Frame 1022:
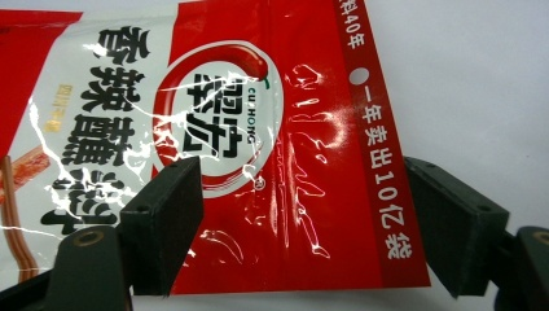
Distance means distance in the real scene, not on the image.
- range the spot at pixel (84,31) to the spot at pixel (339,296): 18 cm
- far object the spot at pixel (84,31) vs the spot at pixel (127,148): the spot at pixel (84,31)
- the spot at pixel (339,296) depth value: 10 cm
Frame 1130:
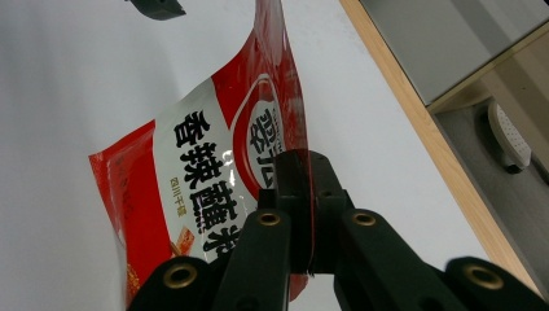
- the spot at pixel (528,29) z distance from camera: 104 cm
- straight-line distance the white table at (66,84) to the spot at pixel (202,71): 13 cm
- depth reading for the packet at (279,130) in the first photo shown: 12 cm
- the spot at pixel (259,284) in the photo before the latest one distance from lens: 9 cm
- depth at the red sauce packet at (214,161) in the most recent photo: 18 cm
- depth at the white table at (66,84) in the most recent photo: 25 cm
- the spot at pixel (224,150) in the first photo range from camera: 12 cm
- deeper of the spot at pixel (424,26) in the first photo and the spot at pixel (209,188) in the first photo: the spot at pixel (424,26) in the first photo
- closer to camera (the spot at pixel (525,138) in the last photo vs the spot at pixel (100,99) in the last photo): the spot at pixel (100,99) in the last photo
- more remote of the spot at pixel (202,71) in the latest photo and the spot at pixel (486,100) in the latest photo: the spot at pixel (486,100) in the latest photo
